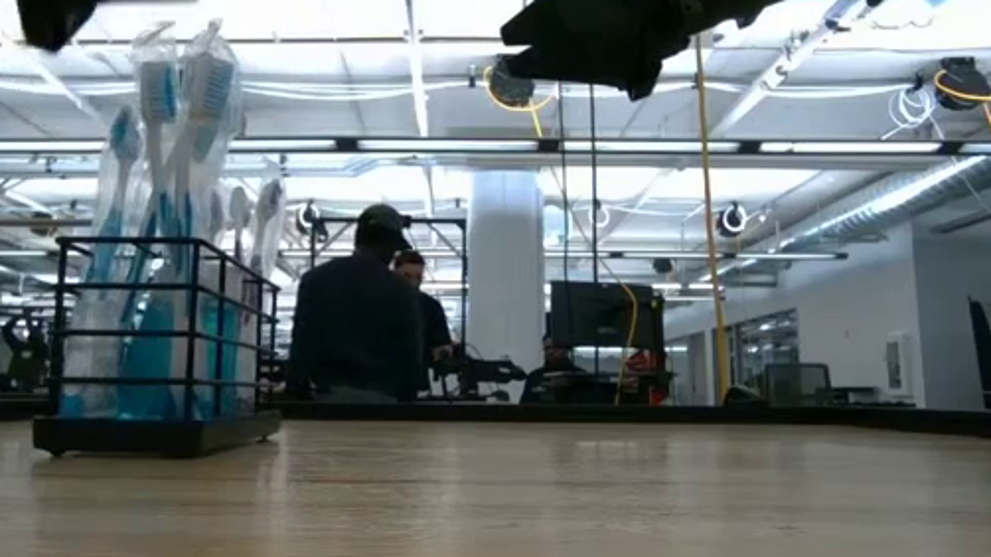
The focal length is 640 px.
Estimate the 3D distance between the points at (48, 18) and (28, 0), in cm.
1.2
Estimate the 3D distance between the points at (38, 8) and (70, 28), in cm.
3.5
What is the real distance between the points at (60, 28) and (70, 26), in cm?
0.6
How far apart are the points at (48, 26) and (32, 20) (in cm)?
0.9
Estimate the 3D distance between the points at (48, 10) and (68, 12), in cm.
1.2
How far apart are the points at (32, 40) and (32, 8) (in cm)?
2.5
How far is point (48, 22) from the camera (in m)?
0.38
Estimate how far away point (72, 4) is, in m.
0.37
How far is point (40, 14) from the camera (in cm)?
37.2
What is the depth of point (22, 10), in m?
0.37
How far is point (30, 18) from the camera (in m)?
0.38
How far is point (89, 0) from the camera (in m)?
0.37
